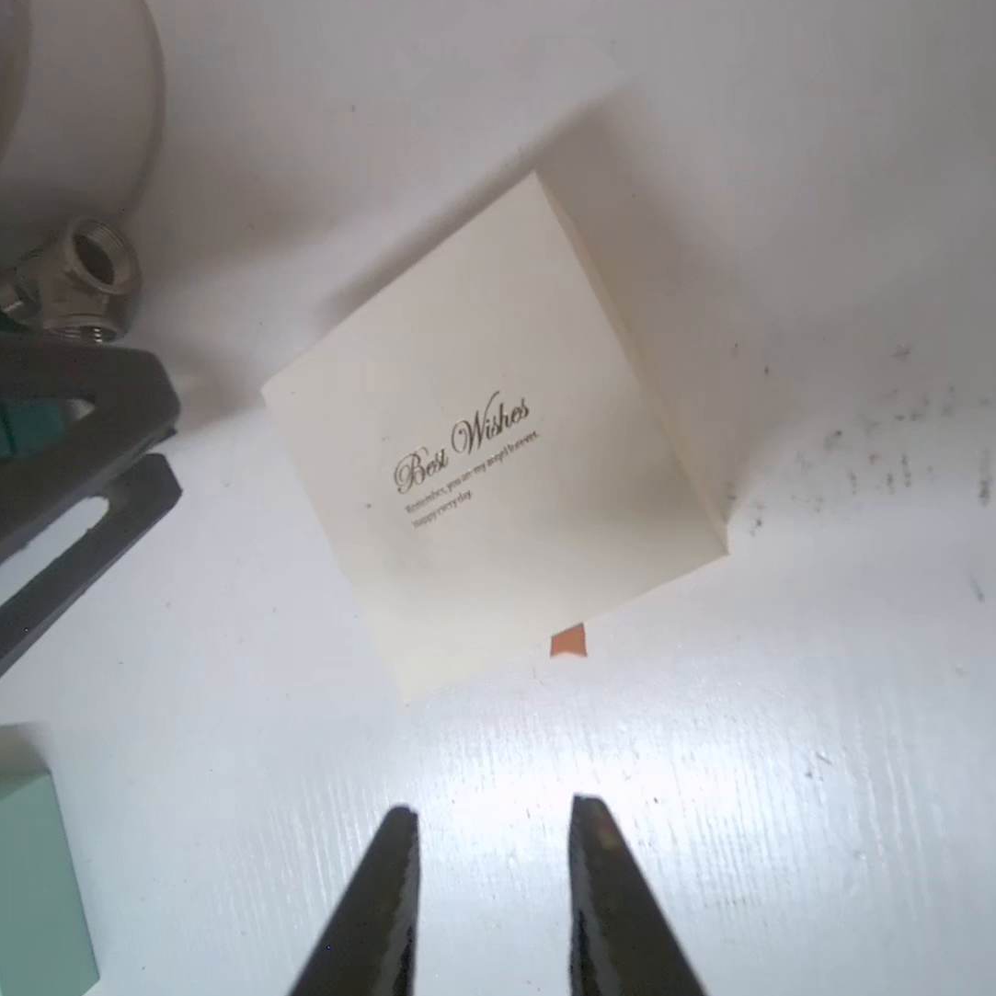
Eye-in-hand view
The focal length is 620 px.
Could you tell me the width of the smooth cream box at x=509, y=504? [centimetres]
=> 8.4 cm
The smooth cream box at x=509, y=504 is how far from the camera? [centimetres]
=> 14.4 cm
